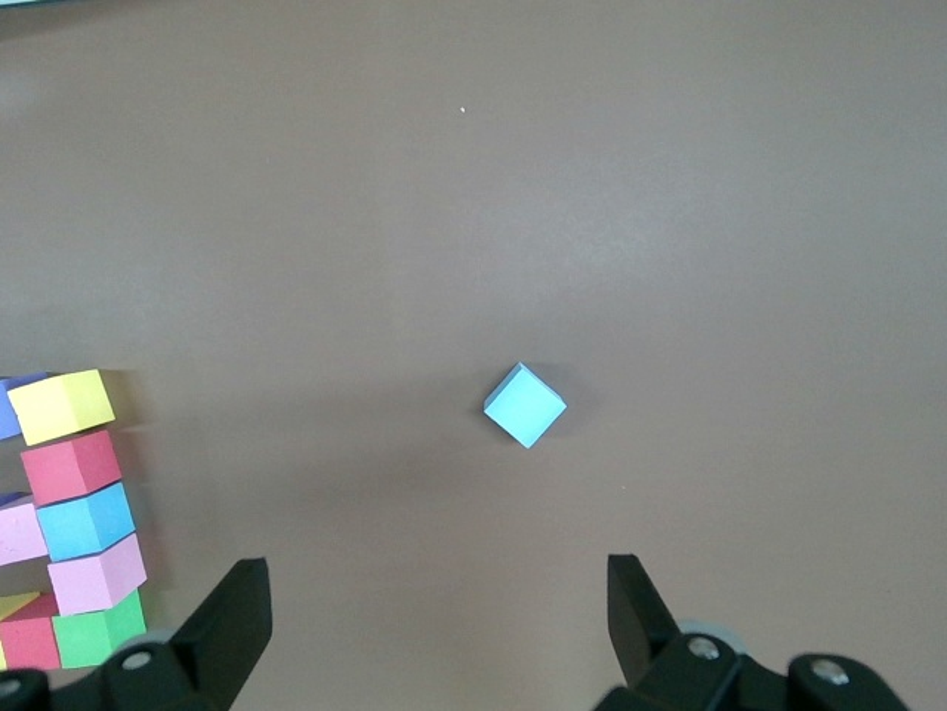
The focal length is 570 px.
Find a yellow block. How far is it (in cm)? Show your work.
Location: (61, 406)
Endpoints: (52, 378), (70, 432)
Size in the image = sqrt((70 - 52)**2 + (432 - 378)**2) = 57 px
Physical size ~ 6.0 cm
Depth = focal length * physical size / size in the image = 570 * 6.0 / 57 = 60.0 cm
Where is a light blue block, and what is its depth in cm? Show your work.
Location: (524, 406)
Endpoints: (500, 385), (548, 427)
Size in the image = sqrt((548 - 500)**2 + (427 - 385)**2) = 64 px
Physical size ~ 6.5 cm
Depth = focal length * physical size / size in the image = 570 * 6.5 / 64 = 57.9 cm
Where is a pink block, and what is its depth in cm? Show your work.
Location: (74, 467)
Endpoints: (64, 441), (79, 494)
Size in the image = sqrt((79 - 64)**2 + (494 - 441)**2) = 55 px
Physical size ~ 6.0 cm
Depth = focal length * physical size / size in the image = 570 * 6.0 / 55 = 62.2 cm
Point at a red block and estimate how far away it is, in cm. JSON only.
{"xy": [27, 637], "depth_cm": 62.6}
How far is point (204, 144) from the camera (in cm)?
62.5
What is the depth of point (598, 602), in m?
0.664
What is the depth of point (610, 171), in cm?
61.1
